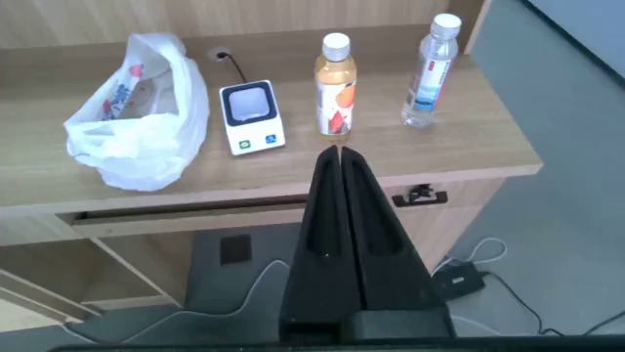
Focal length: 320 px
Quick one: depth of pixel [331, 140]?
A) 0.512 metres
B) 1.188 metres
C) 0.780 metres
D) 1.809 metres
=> A
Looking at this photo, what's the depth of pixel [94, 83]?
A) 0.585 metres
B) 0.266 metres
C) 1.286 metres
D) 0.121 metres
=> A
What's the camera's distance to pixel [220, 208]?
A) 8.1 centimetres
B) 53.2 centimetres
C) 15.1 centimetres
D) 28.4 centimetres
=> B
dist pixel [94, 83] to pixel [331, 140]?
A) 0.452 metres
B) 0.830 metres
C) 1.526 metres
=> A
